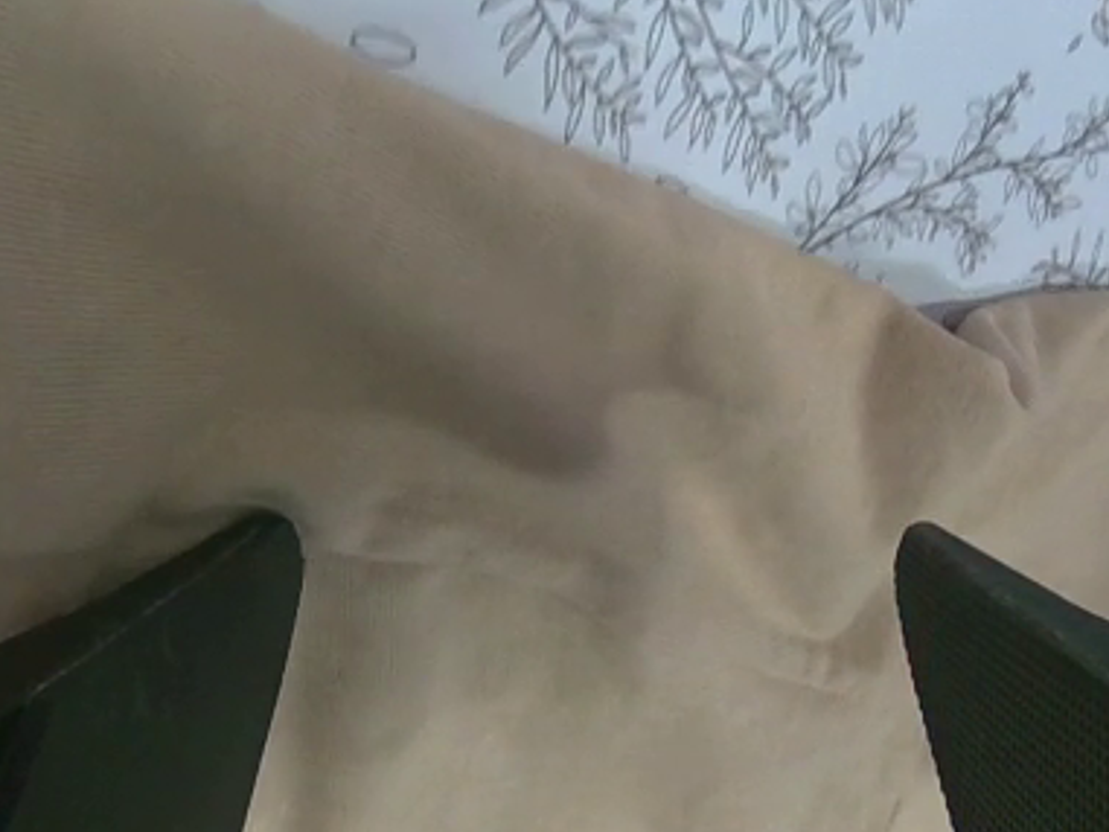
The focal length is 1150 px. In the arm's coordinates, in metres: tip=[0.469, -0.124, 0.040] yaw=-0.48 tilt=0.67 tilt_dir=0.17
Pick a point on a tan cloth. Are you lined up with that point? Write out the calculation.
Tan cloth: at (80, 266)
Spot straight below the gripper: (529, 489)
Offset right in the picture ≈ -0.051 m
Offset up in the picture ≈ 0.044 m
Picture right, in the arm's axes = (cos(yaw), sin(yaw)) = (cos(-0.48), sin(-0.48)) = (0.887, -0.462)
Picture up, in the arm's axes = (-sin(yaw), cos(yaw)) = (0.462, 0.887)
Move = offset right × picture right + offset up × picture up = -0.051 × (0.887, -0.462) + 0.044 × (0.462, 0.887) = (-0.025, 0.063) m
Goal = tip + move = (0.469, -0.124) + (-0.025, 0.063) = (0.444, -0.061) m
Length of the move = √((-0.025)² + 0.063²) = 0.068 m
Lined up (within 0.02 m)? 0.068 ≥ 0.02, so no
